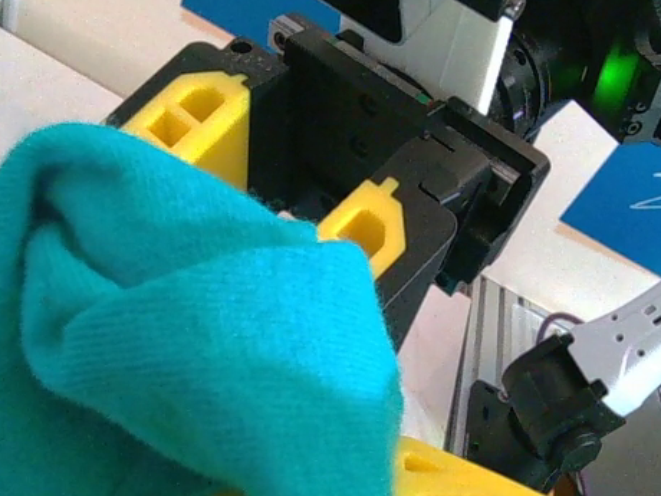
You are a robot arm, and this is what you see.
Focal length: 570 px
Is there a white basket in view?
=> No.
